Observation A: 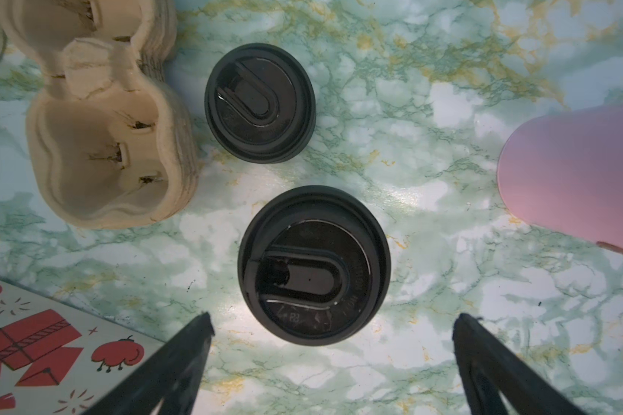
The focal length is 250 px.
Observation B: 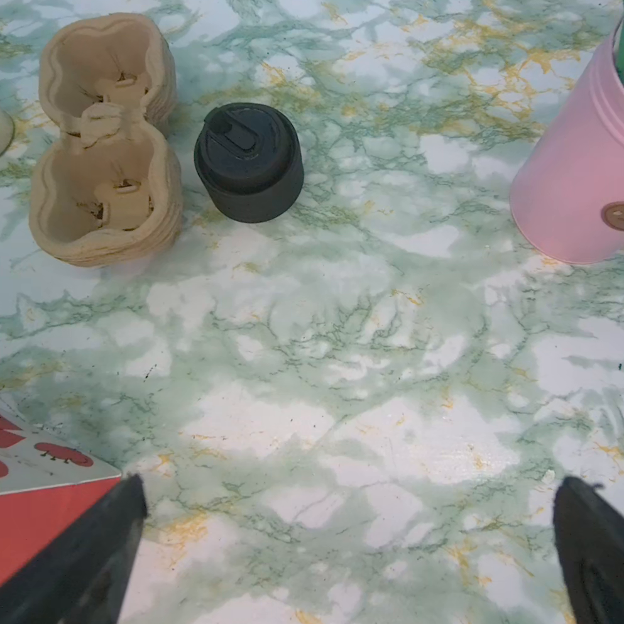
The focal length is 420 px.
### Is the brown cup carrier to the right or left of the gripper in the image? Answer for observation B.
Left.

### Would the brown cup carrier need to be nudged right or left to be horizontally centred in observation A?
Right.

